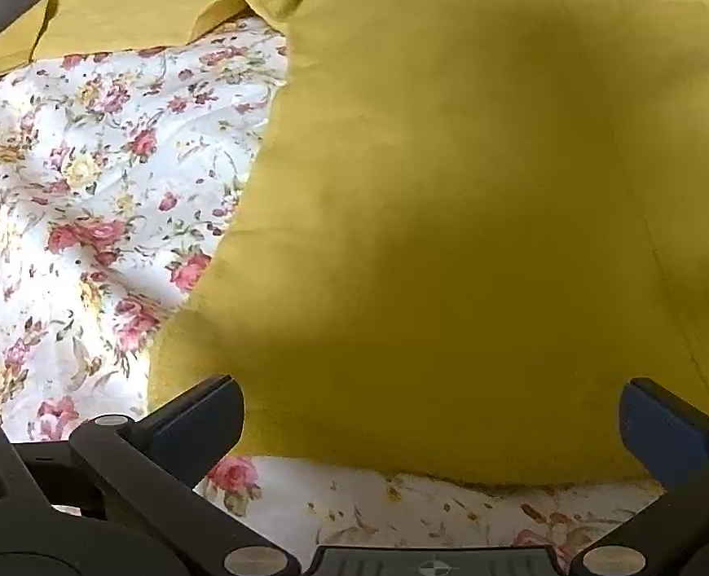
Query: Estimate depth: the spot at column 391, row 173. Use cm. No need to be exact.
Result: 31 centimeters or so.
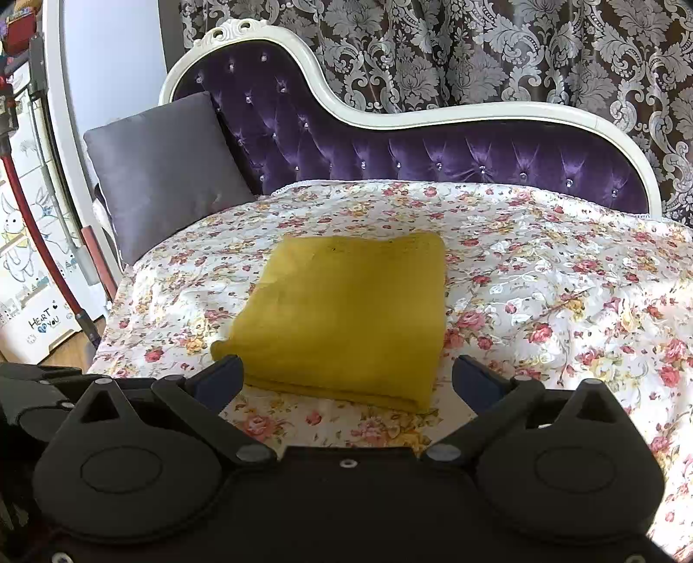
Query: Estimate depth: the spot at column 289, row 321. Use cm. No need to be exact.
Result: 29 centimeters or so.
